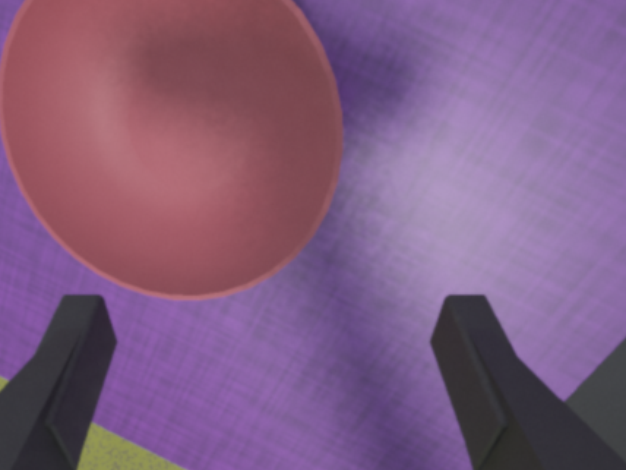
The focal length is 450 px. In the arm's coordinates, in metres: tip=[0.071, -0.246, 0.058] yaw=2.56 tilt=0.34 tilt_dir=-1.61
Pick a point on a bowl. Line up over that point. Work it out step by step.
Bowl: pixel (170, 116)
Spot straight below the gripper: (315, 186)
Error right in the image: about -0.088 m
Error up in the image: about 0.030 m
Image right, in the arm's axes = (cos(yaw), sin(yaw)) = (cos(2.56), sin(2.56)) = (-0.836, 0.549)
Image up, in the arm's axes = (-sin(yaw), cos(yaw)) = (-0.549, -0.836)
Move = error right * image right + error up * image up = -0.088 * (-0.836, 0.549) + 0.030 * (-0.549, -0.836) = (0.057, -0.073) m
New position = tip + move = (0.071, -0.246) + (0.057, -0.073) = (0.128, -0.319) m
Distance to move = sqrt(0.057^2 + (-0.073)^2) = 0.093 m
Already lined up (within 0.02 m)? 0.093 >= 0.02, so no
